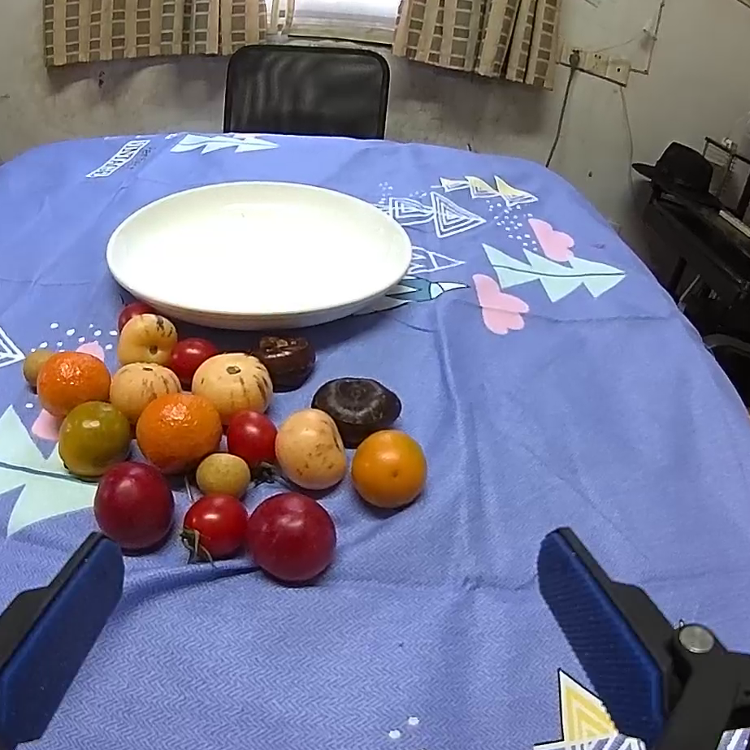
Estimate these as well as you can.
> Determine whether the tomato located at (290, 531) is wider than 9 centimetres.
no
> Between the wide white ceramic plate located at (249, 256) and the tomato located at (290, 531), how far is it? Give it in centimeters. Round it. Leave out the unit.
29
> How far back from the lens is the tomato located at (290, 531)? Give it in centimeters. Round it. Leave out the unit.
21
